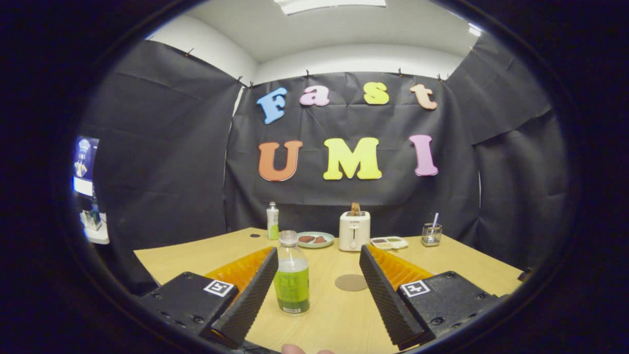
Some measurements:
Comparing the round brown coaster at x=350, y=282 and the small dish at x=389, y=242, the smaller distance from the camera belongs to the round brown coaster.
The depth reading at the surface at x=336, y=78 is 44.1 inches.
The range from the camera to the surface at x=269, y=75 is 58.5 inches.
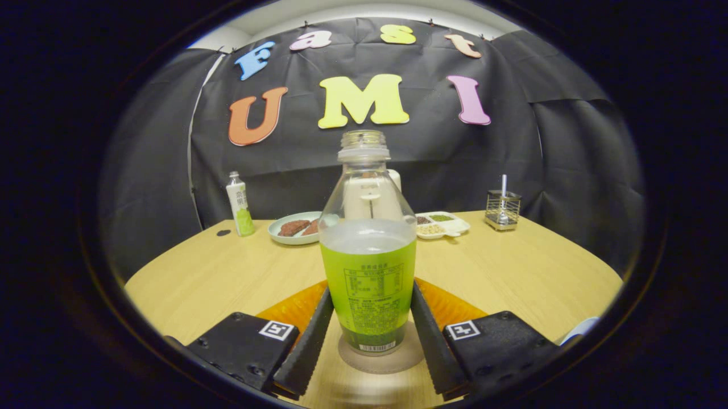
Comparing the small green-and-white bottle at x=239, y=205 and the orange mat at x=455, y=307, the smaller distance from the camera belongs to the orange mat.
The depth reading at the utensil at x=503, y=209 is 15.0 inches.
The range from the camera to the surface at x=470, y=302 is 6.9 inches.
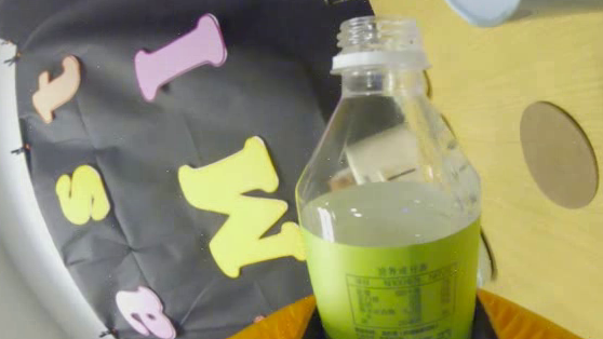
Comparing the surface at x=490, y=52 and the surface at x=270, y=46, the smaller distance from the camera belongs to the surface at x=490, y=52.
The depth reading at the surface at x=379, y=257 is 3.8 inches.
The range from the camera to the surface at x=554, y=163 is 10.0 inches.
